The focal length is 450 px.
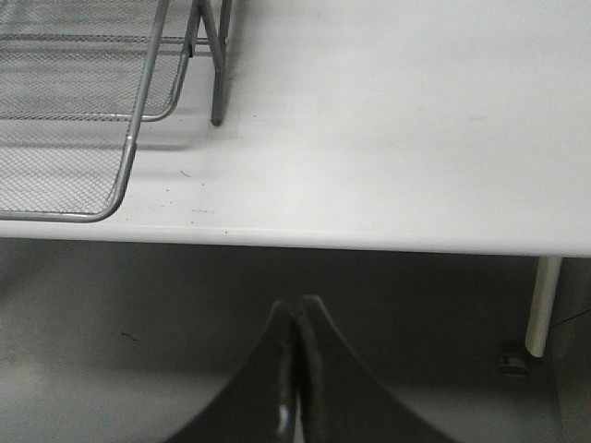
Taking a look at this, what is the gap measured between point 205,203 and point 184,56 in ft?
0.41

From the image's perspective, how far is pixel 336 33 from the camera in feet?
1.57

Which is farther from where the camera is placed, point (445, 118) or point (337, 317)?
point (337, 317)

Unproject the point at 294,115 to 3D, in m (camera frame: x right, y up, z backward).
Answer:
(0.001, 0.092, -0.440)

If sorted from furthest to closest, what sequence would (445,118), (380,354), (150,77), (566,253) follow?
(380,354) → (445,118) → (566,253) → (150,77)

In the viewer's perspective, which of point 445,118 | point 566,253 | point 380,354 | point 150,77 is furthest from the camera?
point 380,354

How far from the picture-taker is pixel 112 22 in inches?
19.42

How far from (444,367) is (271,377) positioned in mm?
1016

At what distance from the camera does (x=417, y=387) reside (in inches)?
38.55

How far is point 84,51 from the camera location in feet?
1.58

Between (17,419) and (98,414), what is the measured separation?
193 millimetres

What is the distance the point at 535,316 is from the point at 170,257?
721mm

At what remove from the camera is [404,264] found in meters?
0.92

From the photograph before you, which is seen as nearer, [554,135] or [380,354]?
[554,135]

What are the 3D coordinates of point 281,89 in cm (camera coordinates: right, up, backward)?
(-1.1, 12.2, -45.4)

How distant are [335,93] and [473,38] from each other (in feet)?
0.51

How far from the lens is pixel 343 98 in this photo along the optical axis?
0.45 m

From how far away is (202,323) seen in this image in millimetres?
1077

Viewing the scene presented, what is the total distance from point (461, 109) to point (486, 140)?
0.129 feet

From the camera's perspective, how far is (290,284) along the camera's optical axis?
1.03 metres

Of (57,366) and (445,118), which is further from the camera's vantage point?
(57,366)

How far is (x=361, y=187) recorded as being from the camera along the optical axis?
15.84 inches

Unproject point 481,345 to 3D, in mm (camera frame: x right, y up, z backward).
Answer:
(410, -293, -995)
